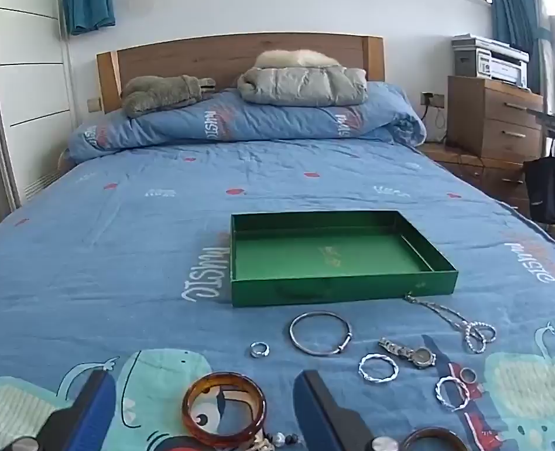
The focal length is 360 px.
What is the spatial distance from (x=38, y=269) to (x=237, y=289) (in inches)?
14.58

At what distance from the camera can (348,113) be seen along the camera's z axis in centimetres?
147.6

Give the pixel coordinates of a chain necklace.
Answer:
[459,323]

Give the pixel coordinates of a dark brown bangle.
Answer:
(439, 440)

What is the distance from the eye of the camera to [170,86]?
1.423 metres

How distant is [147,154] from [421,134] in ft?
3.937

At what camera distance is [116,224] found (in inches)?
26.24

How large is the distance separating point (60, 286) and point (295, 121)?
1.192m

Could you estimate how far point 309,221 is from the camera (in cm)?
61.6

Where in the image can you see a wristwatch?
(407, 352)

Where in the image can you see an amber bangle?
(223, 410)

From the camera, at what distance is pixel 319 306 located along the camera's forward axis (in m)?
0.419

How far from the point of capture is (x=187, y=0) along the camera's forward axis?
65.70 inches

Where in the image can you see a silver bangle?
(320, 332)

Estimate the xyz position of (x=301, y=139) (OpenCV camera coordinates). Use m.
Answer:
(0.107, -0.359, 1.483)

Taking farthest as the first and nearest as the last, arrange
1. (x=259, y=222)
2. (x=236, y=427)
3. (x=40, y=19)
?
(x=40, y=19)
(x=259, y=222)
(x=236, y=427)

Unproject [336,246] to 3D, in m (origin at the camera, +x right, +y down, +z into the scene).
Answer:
(0.093, 0.031, 0.563)

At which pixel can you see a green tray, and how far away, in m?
[339,290], 0.419 m

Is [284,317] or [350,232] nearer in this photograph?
[284,317]

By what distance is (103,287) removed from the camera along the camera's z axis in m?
0.454

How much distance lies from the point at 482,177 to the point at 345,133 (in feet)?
2.831

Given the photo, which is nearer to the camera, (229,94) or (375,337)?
(375,337)

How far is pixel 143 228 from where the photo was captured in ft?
2.105
